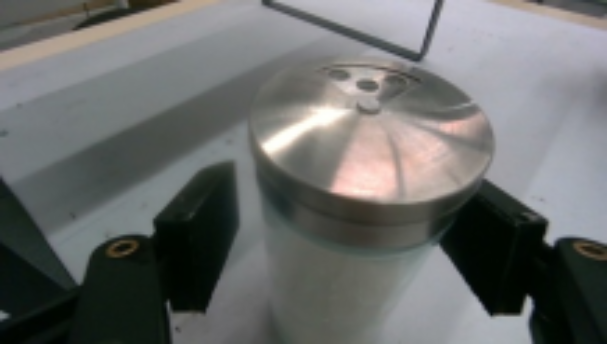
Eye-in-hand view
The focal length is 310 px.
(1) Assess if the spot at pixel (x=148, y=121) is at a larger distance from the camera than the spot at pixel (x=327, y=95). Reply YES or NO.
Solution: YES
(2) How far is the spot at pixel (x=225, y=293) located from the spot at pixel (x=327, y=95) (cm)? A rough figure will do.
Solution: 11
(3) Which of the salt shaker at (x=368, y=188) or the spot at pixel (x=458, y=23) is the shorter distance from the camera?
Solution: salt shaker at (x=368, y=188)
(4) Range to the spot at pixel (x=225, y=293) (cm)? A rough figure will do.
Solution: 14
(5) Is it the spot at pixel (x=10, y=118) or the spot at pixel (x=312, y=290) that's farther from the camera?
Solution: spot at pixel (x=10, y=118)
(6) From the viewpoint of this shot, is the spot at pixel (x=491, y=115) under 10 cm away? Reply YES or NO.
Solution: NO
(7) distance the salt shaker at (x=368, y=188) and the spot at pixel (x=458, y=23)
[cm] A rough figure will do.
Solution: 39
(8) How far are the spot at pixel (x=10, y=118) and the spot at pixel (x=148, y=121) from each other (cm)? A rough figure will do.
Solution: 9
